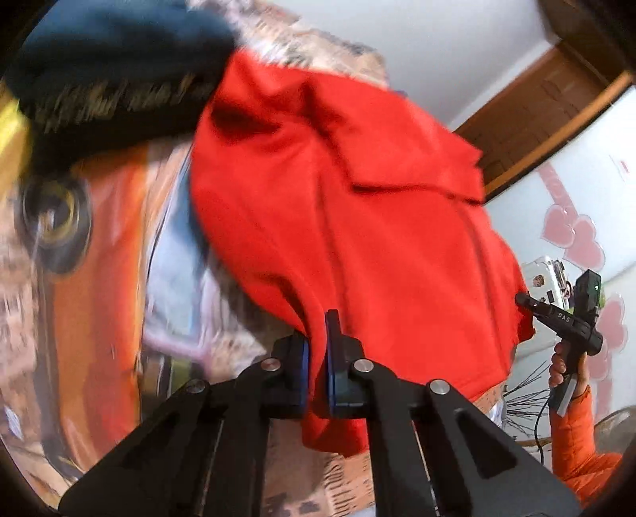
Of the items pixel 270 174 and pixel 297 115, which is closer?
pixel 270 174

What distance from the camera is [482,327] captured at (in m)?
0.183

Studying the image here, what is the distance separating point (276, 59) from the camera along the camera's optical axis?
0.306 meters

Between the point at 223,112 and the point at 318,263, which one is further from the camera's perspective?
the point at 223,112

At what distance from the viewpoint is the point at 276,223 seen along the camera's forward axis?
163mm

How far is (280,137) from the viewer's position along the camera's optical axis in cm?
20.5

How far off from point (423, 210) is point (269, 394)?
0.222 m

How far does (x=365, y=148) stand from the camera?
0.774 ft

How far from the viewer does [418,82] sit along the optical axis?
1.390 metres

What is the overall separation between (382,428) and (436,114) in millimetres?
2364

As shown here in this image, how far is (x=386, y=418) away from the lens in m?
0.052

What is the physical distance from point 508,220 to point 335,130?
1.286 m

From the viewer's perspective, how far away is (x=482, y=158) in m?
1.637

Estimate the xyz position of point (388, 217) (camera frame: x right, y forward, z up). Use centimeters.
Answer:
(6.3, 21.1, 3.6)

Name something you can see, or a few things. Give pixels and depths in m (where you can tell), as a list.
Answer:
- dark blue garment [119, 60]
- large red zip-up garment [338, 199]: 0.198 m
- orange sleeve [576, 438]

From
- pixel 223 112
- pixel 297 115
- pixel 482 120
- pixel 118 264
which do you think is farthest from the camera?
pixel 482 120

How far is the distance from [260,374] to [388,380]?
42 mm

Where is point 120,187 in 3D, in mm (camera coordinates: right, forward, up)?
(-205, 183, 71)
